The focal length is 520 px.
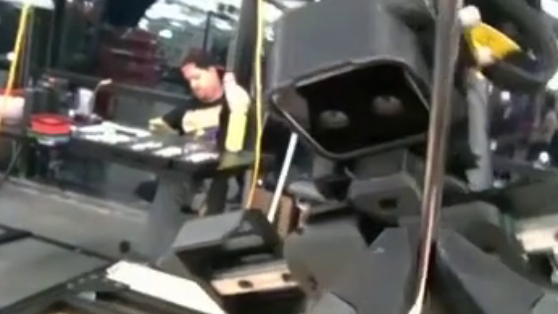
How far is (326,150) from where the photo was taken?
181 mm

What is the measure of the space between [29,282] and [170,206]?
79.9 cm

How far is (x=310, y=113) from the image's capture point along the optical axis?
0.544 feet

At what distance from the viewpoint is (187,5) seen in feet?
11.619

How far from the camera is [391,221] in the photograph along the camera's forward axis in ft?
0.580

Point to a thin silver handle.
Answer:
[447, 108]

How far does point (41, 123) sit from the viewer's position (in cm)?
242.7

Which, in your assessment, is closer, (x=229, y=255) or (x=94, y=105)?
(x=229, y=255)

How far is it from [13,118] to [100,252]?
116.8cm

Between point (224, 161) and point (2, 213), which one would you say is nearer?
point (224, 161)

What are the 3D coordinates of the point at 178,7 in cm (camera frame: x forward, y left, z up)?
(356.7, 64.5, 98.5)

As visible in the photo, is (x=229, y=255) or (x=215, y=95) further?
(x=215, y=95)

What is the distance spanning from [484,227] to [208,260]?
4.21 inches

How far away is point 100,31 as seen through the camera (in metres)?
3.753

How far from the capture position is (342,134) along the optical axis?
174 millimetres

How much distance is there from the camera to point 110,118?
2998 mm

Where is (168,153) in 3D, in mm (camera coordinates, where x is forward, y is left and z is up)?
(2222, 440, 12)

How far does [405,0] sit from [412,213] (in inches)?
2.76
